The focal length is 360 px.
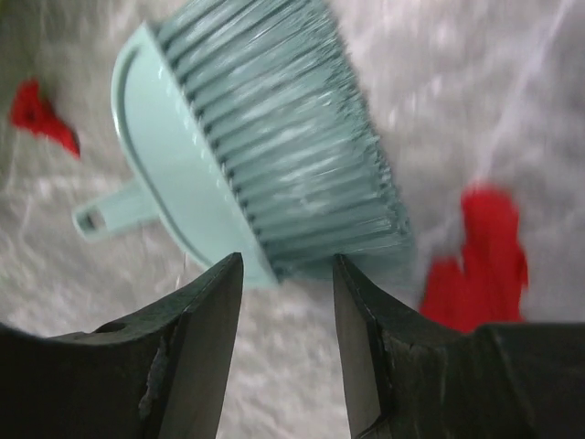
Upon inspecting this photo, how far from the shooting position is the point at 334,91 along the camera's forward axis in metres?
0.12

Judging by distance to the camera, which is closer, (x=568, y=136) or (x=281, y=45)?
(x=568, y=136)

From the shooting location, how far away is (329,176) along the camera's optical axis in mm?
139

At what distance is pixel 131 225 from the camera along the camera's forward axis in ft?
0.69

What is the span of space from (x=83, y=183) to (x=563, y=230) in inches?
9.26

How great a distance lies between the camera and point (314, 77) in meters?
0.12

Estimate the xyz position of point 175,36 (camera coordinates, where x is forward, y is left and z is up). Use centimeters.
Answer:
(14.2, 4.9, 7.2)

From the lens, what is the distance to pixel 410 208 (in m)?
0.13

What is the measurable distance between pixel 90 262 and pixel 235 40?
19.6 centimetres

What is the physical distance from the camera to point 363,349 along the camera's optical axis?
79 mm

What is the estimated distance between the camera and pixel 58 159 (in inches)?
8.35

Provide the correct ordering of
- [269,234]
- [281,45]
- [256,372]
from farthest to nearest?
1. [256,372]
2. [269,234]
3. [281,45]

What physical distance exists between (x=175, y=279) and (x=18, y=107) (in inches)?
4.83

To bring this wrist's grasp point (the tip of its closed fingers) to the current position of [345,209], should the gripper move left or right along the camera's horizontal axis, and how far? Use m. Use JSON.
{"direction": "right", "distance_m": 0.024}

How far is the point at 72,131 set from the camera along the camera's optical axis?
195 mm

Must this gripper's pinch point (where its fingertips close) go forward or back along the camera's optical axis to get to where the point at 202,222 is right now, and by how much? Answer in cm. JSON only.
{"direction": "forward", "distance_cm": 3.3}

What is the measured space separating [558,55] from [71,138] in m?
0.22

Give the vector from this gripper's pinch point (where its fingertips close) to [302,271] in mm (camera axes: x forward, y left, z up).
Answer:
(17, -7, -6)

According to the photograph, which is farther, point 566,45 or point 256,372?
point 256,372

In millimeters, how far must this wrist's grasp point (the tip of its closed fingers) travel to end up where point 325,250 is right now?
18

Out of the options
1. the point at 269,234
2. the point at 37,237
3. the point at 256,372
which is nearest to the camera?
the point at 269,234

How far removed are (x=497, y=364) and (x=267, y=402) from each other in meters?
0.23

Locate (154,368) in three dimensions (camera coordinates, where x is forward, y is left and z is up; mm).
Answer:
(62, 25, -26)

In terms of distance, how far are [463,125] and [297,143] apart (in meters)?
0.06

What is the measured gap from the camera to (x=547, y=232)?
0.12 meters

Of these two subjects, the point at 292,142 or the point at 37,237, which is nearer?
the point at 292,142

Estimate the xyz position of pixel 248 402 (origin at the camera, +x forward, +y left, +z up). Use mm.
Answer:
(242, 35, -126)
